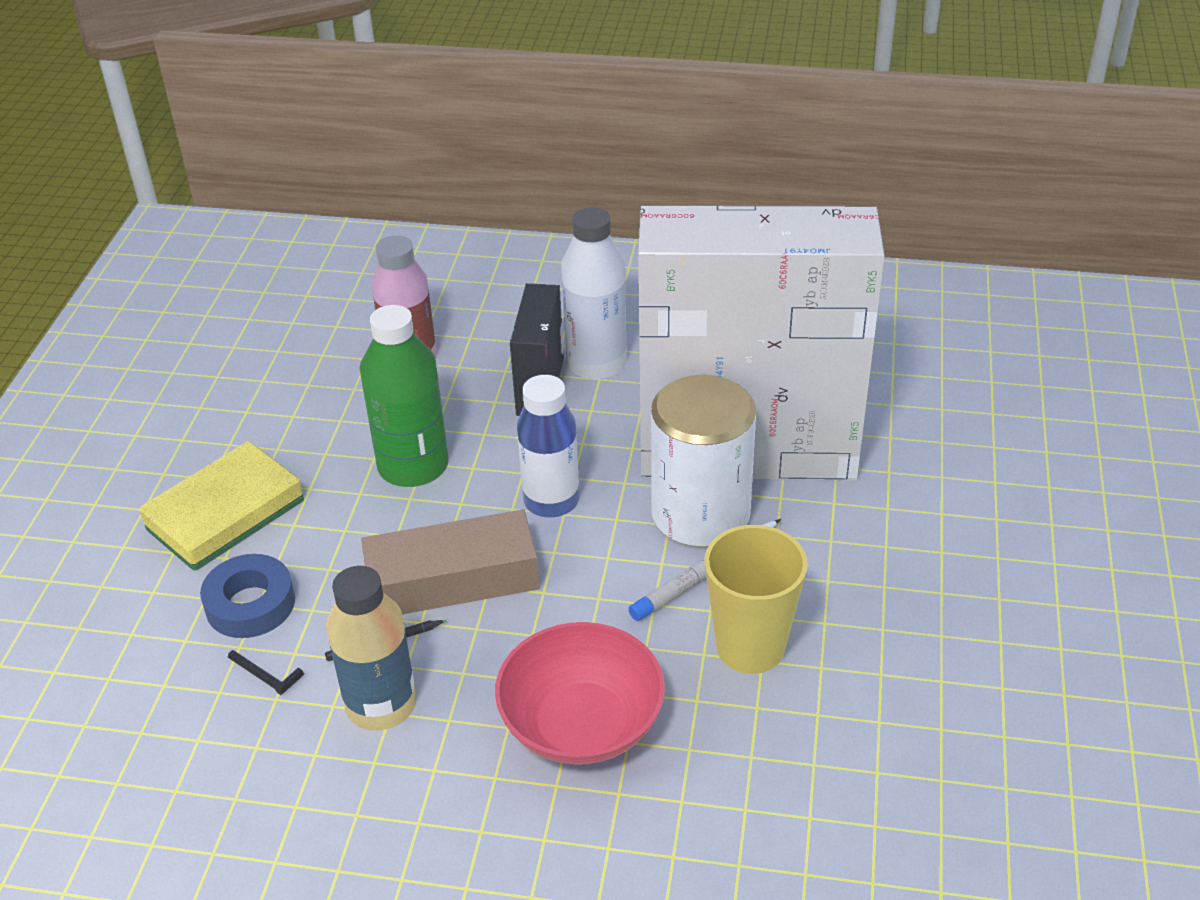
How far from the camera would you say the box at (536, 337) is? Tell me briefly.
From the lens, the box at (536, 337) is about 1168 mm away.
the depth at the bottle at (594, 297)? Tell me briefly.
The bottle at (594, 297) is at a depth of 1192 mm.
What's the camera depth reading for the point at (755, 316)? Tell me briefly.
The z-distance from the camera to the point at (755, 316) is 1048 mm.
Tell me how far it is between the point at (879, 658) and the bottle at (594, 297). Tell me briefly.
Measured point to point, the point at (879, 658) and the bottle at (594, 297) are 370 mm apart.
Is it more than 500 mm from the camera to the point at (821, 337)?
Yes.
Estimate depth: the point at (879, 658). Tell me briefly.
Measured from the camera, the point at (879, 658) is 1022 mm away.
